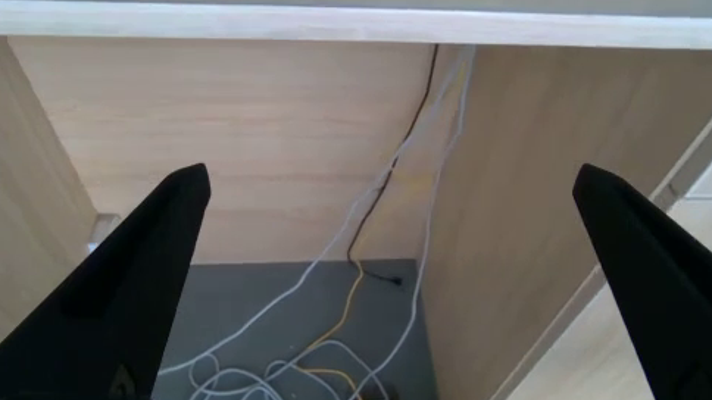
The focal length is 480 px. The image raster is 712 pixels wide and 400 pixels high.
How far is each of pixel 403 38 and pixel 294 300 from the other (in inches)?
38.34

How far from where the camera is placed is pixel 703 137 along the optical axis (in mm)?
364

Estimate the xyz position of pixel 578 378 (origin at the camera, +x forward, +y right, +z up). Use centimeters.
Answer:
(66.5, 30.9, -24.8)

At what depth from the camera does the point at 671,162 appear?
39.2 cm

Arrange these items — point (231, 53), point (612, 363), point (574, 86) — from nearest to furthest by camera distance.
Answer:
1. point (574, 86)
2. point (612, 363)
3. point (231, 53)

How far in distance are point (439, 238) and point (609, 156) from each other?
0.580m

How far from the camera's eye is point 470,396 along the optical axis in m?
0.870

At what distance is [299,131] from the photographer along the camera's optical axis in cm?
93.0

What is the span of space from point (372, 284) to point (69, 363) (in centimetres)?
113.9

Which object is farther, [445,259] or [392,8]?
[445,259]

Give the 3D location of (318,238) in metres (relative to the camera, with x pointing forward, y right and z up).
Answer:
(1.174, -0.091, -0.097)

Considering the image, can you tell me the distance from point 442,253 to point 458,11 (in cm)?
79.0

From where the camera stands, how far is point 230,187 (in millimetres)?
1034

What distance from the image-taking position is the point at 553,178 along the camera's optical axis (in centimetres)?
56.9

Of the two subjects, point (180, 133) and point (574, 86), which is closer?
point (574, 86)

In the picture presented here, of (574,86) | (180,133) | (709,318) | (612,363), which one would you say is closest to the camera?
(709,318)

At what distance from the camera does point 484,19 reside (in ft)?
0.861

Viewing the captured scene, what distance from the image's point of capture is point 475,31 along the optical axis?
26.8 centimetres

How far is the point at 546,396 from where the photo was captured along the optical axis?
70.8 centimetres

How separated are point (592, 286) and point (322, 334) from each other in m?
0.734

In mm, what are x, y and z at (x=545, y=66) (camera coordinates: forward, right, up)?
(582, 229, 161)

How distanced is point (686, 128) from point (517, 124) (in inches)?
11.41

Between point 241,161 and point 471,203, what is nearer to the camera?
point 471,203
